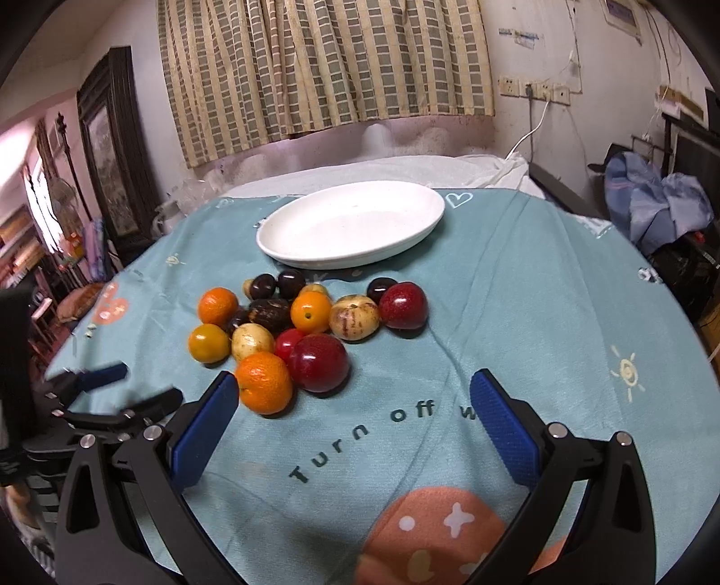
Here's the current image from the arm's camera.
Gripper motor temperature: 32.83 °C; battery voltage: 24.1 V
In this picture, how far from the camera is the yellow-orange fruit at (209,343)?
22.0 cm.
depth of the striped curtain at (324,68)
76.9 cm.
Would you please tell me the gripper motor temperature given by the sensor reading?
The gripper motor temperature is 32.83 °C.
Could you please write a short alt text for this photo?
A gripper reaches over a cloth-covered surface holding a cluster of assorted fruit and an empty dish.
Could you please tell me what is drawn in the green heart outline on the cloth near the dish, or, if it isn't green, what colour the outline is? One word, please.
White
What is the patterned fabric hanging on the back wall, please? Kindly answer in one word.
Curtain
